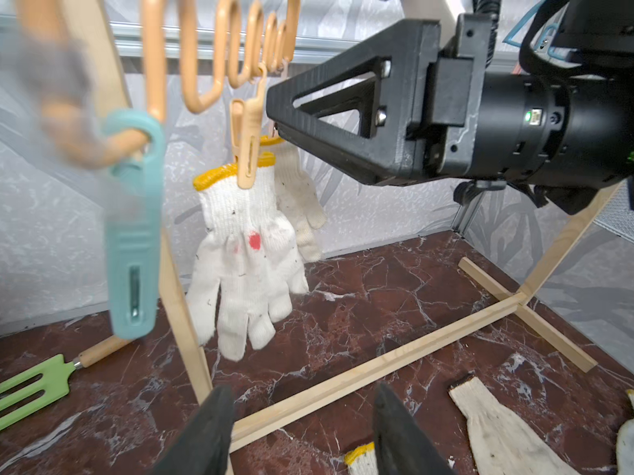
How far is the glove at x=241, y=228 from the end of the gripper fingers? Roughly is fine. Write numbers in words. Answer: One hundred fourteen millimetres.
